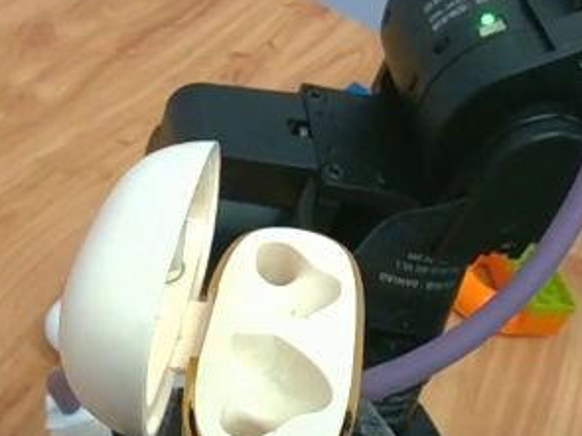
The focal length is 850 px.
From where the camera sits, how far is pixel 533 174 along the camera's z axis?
0.24 m

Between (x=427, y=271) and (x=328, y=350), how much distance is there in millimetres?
176

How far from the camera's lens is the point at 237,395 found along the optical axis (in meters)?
0.11

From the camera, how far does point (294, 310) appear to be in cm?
12.5

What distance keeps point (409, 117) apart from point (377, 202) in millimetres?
27

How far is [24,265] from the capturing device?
501 mm

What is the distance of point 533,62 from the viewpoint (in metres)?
0.23

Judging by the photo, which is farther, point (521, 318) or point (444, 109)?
point (521, 318)

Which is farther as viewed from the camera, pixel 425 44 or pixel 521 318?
pixel 521 318

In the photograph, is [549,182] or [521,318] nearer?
[549,182]

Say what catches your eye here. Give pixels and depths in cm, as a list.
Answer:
- open charging case (271, 393): 11.1 cm

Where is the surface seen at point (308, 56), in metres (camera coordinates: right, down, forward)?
(0.015, -0.137, 0.754)

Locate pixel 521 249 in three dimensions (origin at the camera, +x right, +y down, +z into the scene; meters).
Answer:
(0.071, 0.010, 0.264)

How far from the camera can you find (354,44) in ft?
2.59

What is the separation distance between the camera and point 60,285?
1.635ft

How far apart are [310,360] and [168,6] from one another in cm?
67.4

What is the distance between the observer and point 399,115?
0.30 metres

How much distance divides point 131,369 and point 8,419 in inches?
14.27
